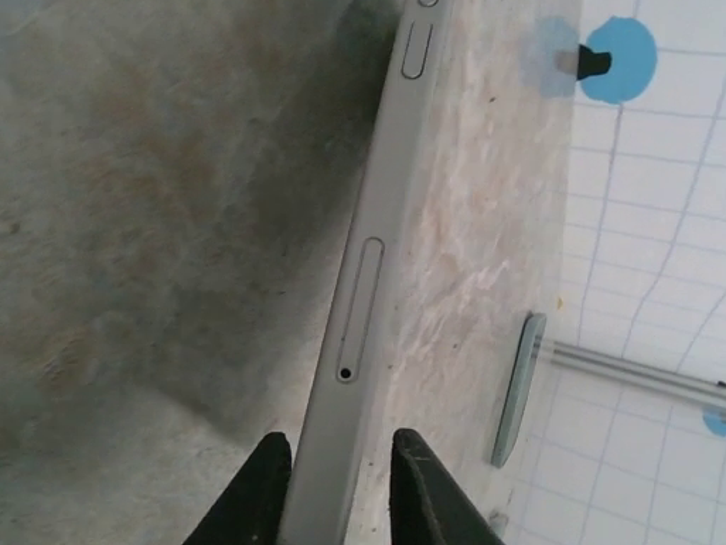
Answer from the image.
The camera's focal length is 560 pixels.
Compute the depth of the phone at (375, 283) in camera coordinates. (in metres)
0.09 m
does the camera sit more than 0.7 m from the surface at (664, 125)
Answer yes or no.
no
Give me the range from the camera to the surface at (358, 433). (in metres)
0.08 m
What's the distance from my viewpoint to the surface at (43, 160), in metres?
0.07 m
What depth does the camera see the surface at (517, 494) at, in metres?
0.92 m
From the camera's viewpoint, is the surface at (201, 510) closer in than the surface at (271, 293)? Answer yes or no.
yes
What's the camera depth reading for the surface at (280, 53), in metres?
0.10 m
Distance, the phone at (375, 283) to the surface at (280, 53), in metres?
0.05 m
